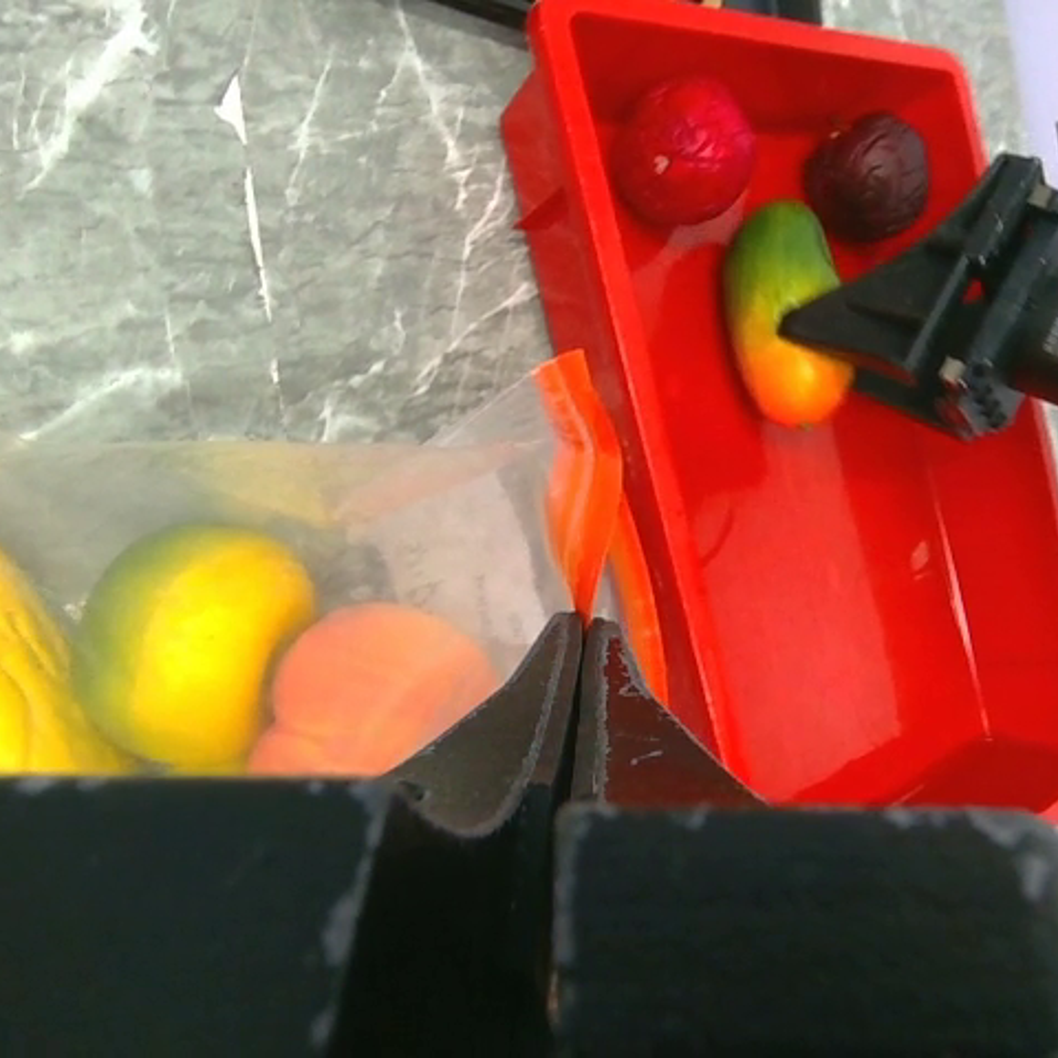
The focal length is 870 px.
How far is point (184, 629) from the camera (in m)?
0.255
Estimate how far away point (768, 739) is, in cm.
45.4
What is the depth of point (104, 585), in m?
0.266
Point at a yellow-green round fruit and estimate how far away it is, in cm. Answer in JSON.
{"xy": [195, 611], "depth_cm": 25.8}
